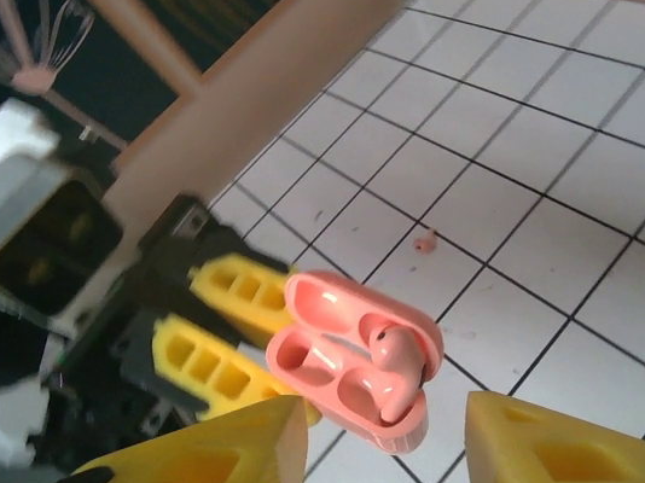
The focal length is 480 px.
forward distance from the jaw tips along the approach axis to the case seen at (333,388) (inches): 2
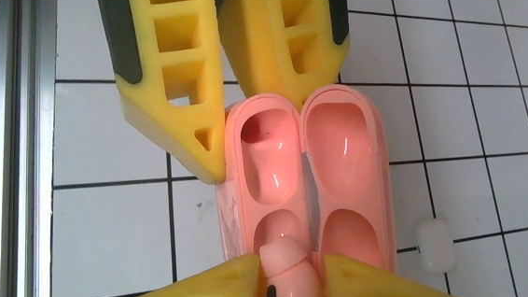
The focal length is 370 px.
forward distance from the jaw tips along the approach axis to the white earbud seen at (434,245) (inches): 10
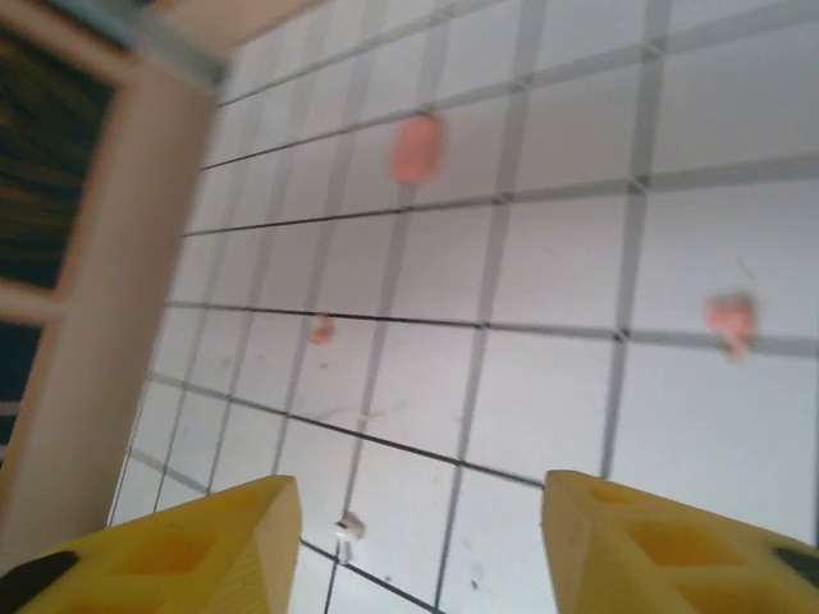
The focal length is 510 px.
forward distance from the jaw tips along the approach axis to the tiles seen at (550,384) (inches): 8
